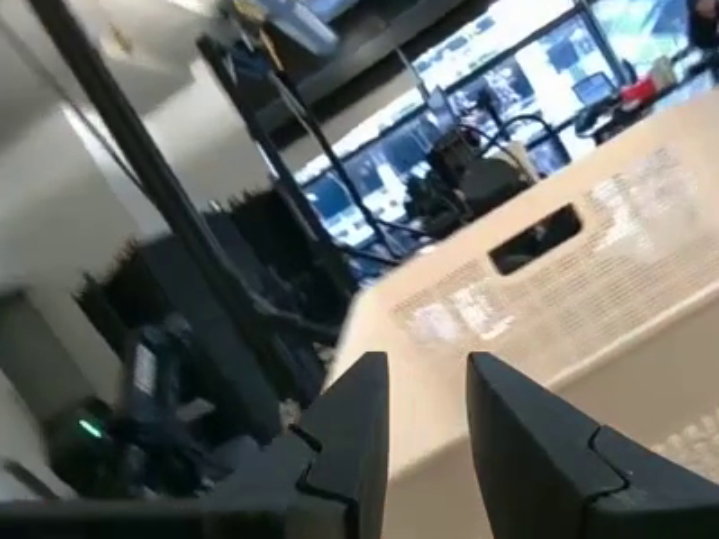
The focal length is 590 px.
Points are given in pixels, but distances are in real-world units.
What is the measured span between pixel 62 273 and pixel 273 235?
1437 mm

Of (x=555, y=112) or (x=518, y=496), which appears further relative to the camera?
(x=555, y=112)

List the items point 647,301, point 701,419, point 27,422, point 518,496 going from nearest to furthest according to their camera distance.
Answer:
point 518,496 < point 701,419 < point 647,301 < point 27,422

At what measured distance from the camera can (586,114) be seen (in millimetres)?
4066

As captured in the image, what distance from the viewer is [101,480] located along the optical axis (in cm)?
77.2

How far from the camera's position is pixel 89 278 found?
3.805 metres

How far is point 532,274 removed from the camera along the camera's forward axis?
0.421 meters

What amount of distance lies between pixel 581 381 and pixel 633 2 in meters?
4.617

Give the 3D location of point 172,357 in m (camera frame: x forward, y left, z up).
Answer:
(1.020, 0.321, -0.152)

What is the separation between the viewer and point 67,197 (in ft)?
12.682

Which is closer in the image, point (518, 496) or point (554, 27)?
point (518, 496)

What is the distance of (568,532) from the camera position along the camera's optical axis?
2.44 inches

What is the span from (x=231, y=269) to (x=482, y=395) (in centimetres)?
71.5

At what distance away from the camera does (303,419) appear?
0.077 meters

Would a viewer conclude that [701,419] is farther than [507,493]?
Yes

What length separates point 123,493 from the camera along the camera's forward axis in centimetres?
76.0

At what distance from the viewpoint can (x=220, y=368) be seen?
306.0cm

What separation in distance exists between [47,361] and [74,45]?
11.786 ft

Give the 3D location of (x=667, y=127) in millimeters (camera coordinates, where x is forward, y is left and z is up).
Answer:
(419, -225, 104)

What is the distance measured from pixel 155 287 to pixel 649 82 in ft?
11.510

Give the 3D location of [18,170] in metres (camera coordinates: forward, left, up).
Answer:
(3.884, 2.196, 0.637)

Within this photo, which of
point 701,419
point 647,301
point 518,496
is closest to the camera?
point 518,496

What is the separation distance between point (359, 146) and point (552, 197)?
12.831 ft
